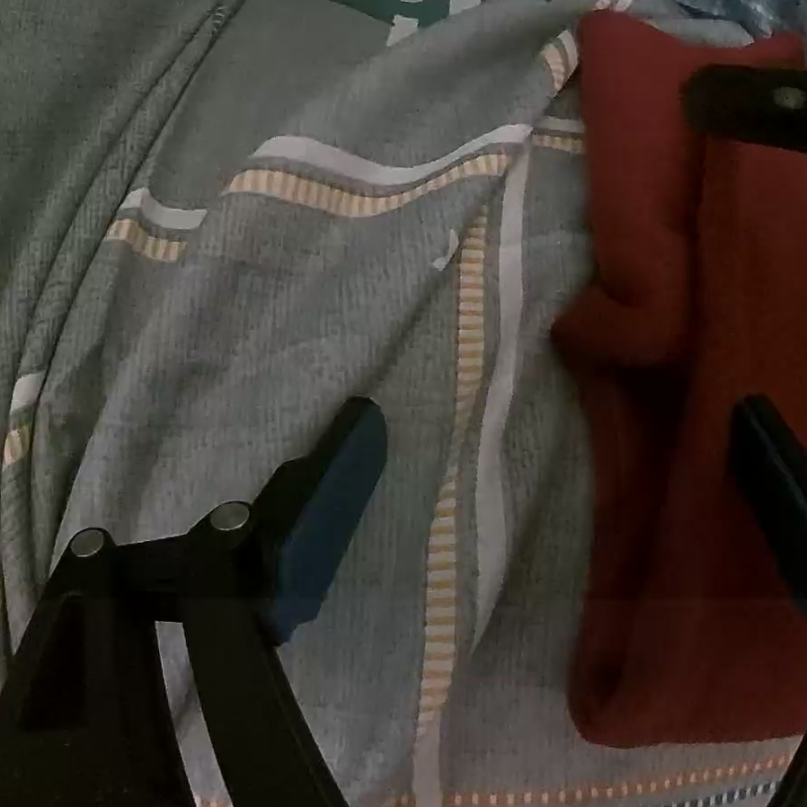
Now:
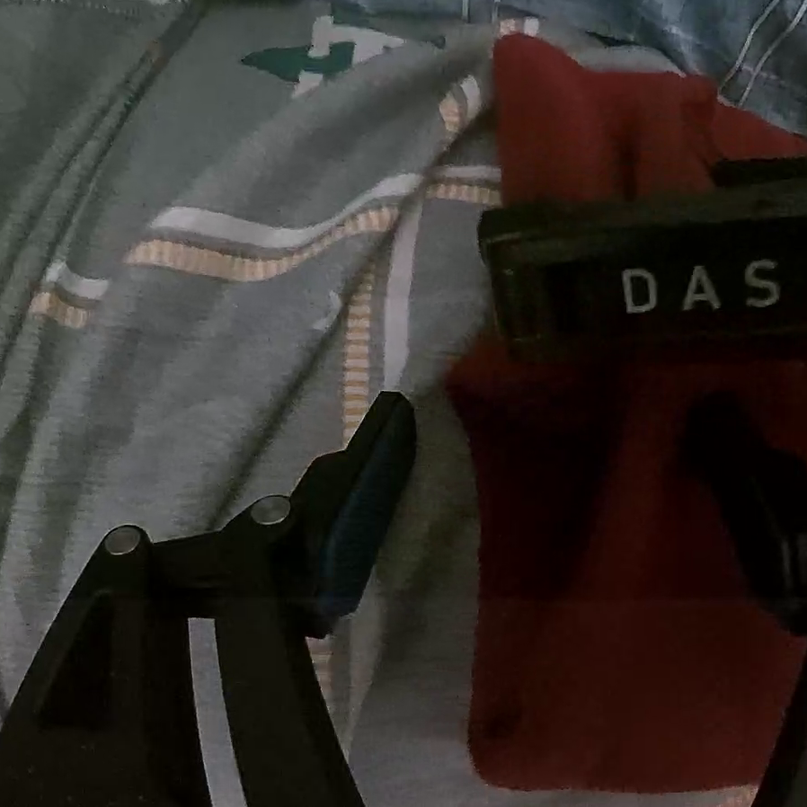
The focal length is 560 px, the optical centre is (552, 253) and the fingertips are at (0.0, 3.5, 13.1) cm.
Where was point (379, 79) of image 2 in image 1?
[489, 24]
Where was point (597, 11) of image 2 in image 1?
out of view
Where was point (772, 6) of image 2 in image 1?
out of view
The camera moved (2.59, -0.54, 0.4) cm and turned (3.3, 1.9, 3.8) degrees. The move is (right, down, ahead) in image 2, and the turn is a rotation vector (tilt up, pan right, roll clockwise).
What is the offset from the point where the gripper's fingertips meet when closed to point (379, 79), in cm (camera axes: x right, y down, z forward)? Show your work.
Same point in image 1: (489, 24)
Lens distortion: too large to triangulate
Depth by eye ~ 17.3 cm
Right of the camera ~ -5.7 cm
Down from the camera ~ -5.8 cm
From the fingertips = (right, down, depth) - fingertips = (-5.7, -5.8, 17.3) - (0.0, 3.5, 13.1) = (-5.7, -9.3, 4.2) cm
Between the fingers? no
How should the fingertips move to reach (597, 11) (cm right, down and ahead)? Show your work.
Same point in image 1: out of view, so can't triangulate
Depth by eye ~ 24.3 cm
Right of the camera ~ 2.1 cm
Down from the camera ~ -11.3 cm
From the fingertips = (right, down, depth) - fingertips = (2.1, -11.3, 24.3) - (0.0, 3.5, 13.1) = (2.1, -14.8, 11.2) cm
Between the fingers? no
